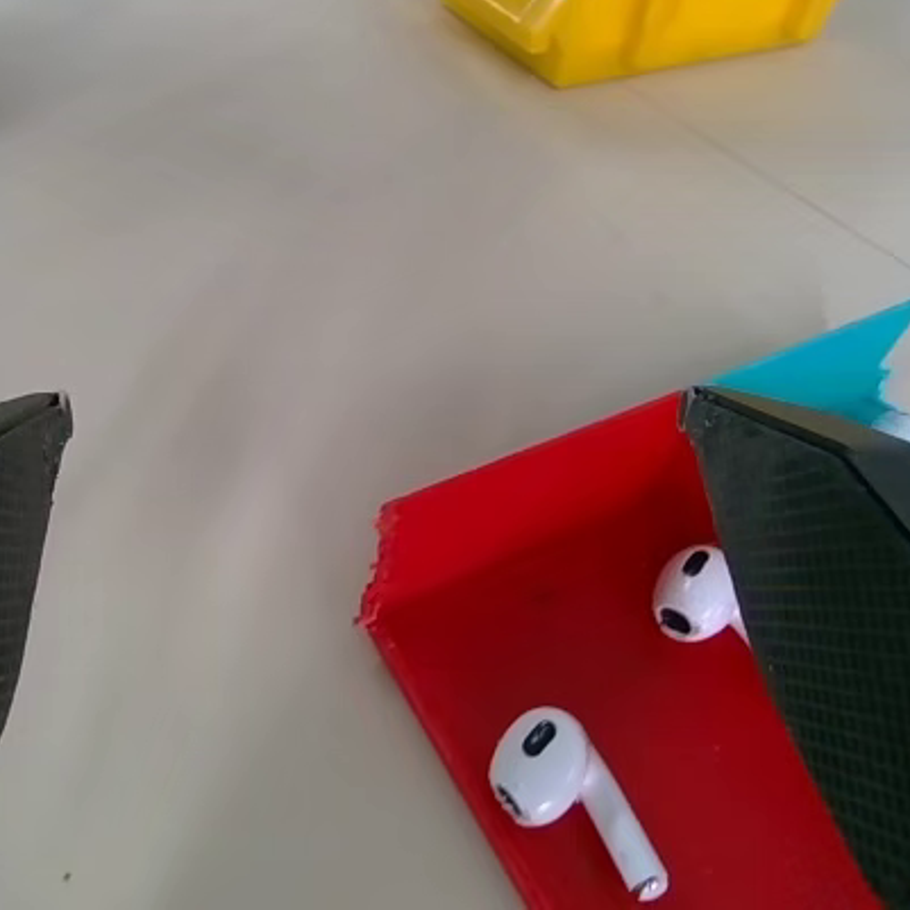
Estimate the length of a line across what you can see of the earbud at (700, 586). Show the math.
Real span ≈ 2.0 cm
Edge pixels: (700, 548), (700, 641)
Apparent span = 641 - 548 = 93 px
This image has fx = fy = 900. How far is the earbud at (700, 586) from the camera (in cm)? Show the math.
Distance from the camera = focal length * real span / apparent span = 900 * 2.0 / 93 = 19.4 cm
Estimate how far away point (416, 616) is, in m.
0.201
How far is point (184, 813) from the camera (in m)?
0.176
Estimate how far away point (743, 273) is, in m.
0.309
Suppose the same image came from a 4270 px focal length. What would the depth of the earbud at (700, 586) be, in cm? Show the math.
Distance from the camera = focal length * real span / apparent span = 4270 * 2.0 / 93 = 91.8 cm
